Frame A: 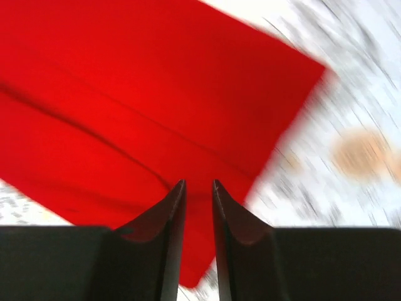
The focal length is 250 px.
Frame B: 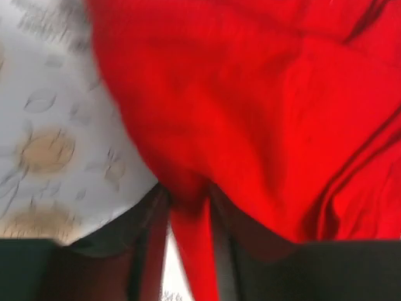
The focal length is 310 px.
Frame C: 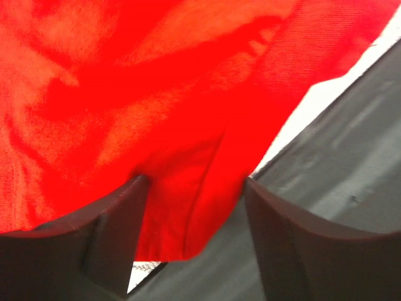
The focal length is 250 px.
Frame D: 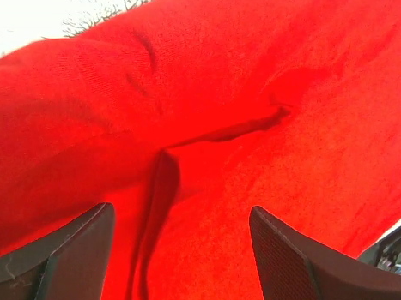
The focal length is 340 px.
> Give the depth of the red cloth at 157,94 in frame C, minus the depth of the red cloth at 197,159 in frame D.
-35 millimeters
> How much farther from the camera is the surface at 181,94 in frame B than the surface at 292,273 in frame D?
40 millimeters
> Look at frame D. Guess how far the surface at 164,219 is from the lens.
approximately 184 millimeters
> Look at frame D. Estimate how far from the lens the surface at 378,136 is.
approximately 289 millimeters
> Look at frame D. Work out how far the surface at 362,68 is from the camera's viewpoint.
approximately 230 millimeters
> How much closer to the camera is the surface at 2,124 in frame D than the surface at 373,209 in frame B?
146 millimeters
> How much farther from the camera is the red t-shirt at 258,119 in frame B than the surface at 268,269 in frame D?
40 millimeters
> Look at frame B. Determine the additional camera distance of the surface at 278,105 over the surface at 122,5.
approximately 51 millimeters
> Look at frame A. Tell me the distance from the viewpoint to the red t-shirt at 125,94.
approximately 209 millimeters
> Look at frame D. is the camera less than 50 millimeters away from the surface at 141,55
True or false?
false
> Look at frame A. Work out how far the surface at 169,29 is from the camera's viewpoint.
approximately 187 millimeters
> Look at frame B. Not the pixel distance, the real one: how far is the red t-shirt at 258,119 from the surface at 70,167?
approximately 90 millimeters
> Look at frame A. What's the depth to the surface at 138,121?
approximately 214 millimeters
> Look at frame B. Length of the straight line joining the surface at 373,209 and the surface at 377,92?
approximately 104 millimeters
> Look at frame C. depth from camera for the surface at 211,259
approximately 176 millimeters
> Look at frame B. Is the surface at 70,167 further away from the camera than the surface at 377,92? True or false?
false
